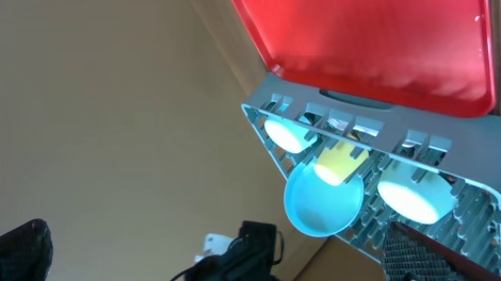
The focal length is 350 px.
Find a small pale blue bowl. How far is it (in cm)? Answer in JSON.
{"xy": [322, 205], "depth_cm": 74.1}
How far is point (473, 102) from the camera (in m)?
0.438
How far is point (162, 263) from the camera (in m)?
0.913
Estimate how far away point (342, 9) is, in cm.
48.7
